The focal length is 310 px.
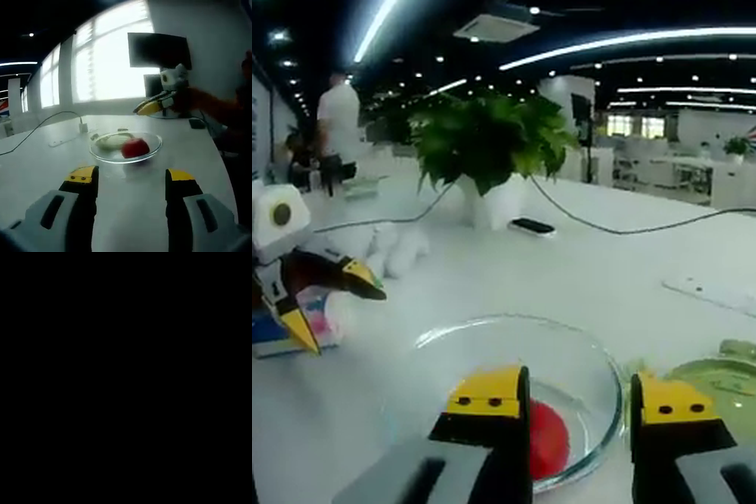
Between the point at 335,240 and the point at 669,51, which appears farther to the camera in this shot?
the point at 669,51

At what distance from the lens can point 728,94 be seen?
3855mm

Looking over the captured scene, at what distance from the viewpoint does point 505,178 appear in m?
0.615

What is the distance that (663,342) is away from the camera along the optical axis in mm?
301

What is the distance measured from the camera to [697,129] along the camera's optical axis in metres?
4.318

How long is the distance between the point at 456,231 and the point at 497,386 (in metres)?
0.643

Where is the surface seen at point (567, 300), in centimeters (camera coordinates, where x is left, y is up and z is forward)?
(-8.3, -6.6, 41.0)

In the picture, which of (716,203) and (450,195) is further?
(716,203)

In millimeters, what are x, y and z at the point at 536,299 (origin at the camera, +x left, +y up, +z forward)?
(-43, -64, 421)

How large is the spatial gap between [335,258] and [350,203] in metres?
0.934

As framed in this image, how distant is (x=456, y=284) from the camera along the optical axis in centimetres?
47.5

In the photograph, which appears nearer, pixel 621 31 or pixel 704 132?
pixel 621 31

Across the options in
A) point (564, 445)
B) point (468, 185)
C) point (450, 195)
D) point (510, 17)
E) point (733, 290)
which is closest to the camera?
point (564, 445)

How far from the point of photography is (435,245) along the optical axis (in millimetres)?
643

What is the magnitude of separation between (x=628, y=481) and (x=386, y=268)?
0.444 metres

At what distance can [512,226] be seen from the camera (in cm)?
72.7

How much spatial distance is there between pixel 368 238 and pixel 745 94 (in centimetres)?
592.5

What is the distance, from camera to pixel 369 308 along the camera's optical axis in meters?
0.413

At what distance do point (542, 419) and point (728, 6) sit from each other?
4.345 metres

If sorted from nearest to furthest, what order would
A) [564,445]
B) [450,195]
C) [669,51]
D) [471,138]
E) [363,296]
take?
1. [564,445]
2. [363,296]
3. [471,138]
4. [450,195]
5. [669,51]

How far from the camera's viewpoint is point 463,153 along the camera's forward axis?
59.2cm

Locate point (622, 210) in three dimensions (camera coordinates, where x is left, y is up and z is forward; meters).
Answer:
(-0.338, 0.119, 0.847)

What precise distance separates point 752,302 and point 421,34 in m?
5.433
